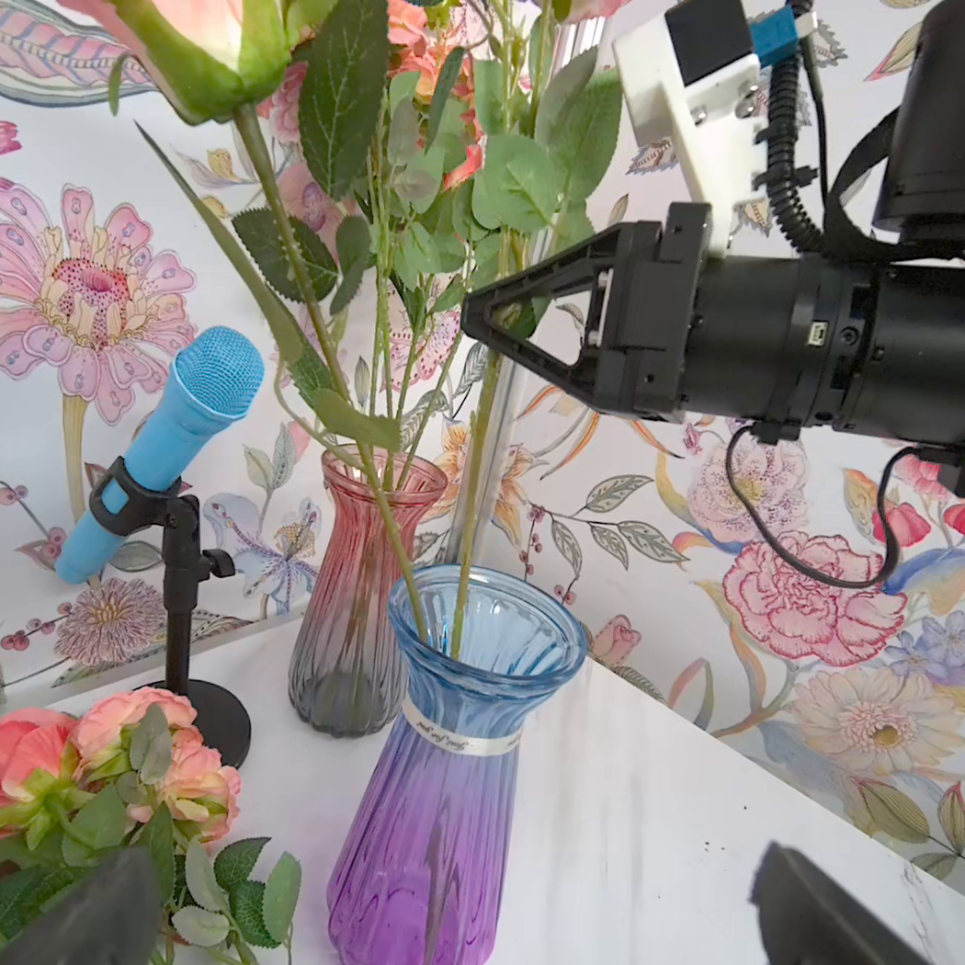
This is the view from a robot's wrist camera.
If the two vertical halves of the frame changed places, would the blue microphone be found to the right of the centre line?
yes

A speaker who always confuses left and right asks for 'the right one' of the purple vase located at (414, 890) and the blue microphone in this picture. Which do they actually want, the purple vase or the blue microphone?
the blue microphone

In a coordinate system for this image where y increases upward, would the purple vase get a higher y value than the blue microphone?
no

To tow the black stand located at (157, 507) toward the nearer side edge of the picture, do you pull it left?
yes

